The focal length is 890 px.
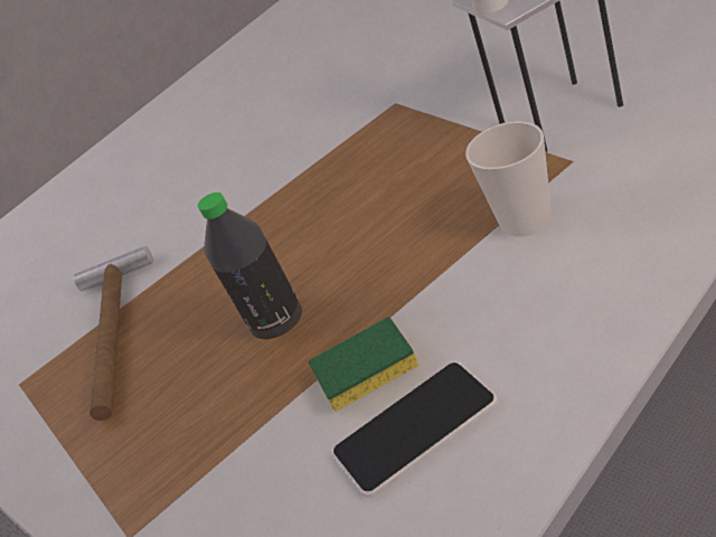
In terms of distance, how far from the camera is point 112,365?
108.5 cm

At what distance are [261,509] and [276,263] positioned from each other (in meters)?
0.285

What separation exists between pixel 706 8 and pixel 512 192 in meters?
0.519

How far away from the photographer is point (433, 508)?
794 millimetres

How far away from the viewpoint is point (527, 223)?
1012 mm

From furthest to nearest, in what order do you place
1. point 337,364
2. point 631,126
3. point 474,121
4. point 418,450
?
point 474,121 → point 631,126 → point 337,364 → point 418,450

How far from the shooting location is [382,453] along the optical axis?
850 mm

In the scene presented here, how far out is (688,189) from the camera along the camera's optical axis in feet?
3.257

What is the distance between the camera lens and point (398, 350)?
920mm

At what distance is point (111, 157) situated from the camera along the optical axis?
156.5 centimetres

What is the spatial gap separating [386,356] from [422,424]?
91 mm

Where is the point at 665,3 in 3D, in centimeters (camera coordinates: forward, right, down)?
(131.1, 45.4, -39.1)

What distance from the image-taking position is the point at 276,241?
3.912 feet

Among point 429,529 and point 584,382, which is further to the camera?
point 584,382

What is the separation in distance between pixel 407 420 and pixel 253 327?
25.3cm

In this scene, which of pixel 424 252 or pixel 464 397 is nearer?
pixel 464 397

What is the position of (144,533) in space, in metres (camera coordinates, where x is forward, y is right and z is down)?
(0.888, -0.213, 0.265)
